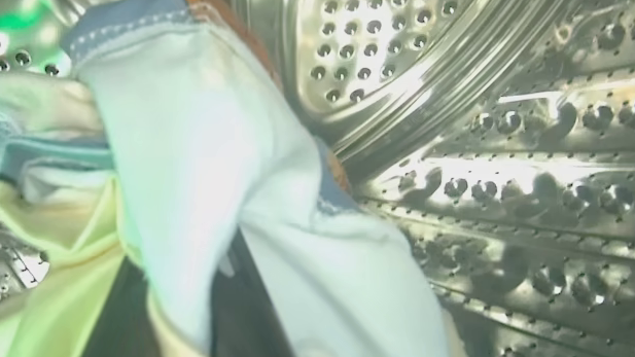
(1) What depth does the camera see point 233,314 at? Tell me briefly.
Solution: Estimated at 7.4 cm.
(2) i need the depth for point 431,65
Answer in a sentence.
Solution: I'd say 30.4 cm.
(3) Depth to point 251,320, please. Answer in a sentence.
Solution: I'd estimate 7.3 cm.
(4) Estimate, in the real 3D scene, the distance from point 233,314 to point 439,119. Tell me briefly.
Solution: Straight line: 25.8 cm.
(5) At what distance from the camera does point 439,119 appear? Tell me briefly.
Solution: Depth: 31.3 cm.
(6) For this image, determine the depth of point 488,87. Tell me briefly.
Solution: 30.1 cm.
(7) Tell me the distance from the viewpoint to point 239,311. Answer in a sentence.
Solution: The camera is 7.4 cm from point 239,311.
